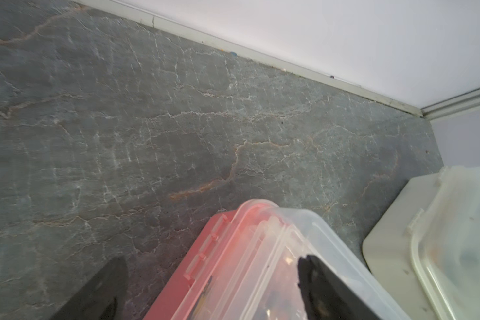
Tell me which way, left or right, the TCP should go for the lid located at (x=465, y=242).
right
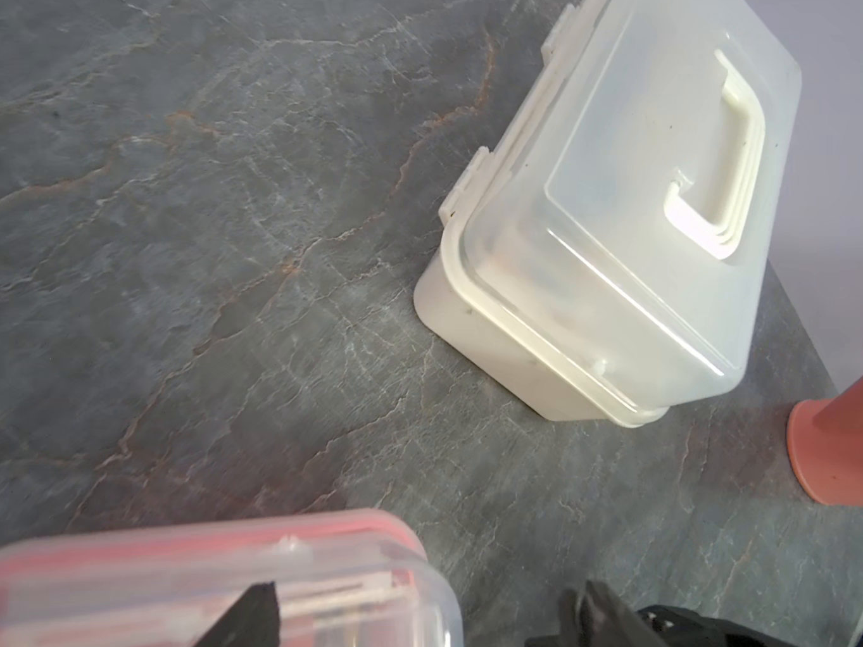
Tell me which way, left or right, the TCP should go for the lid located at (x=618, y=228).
right
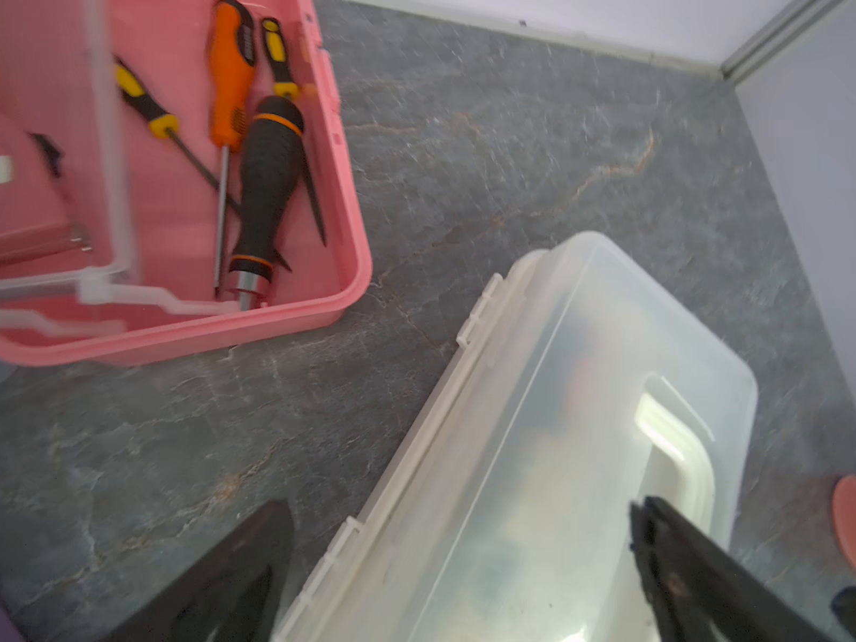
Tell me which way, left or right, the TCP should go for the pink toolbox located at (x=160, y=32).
left
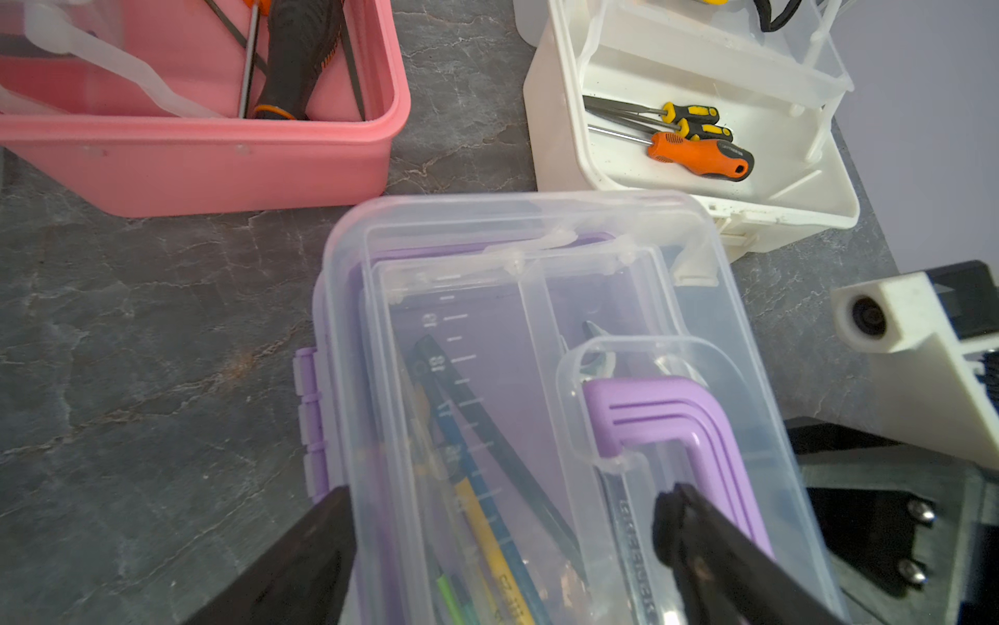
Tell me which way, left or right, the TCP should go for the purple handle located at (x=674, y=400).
right
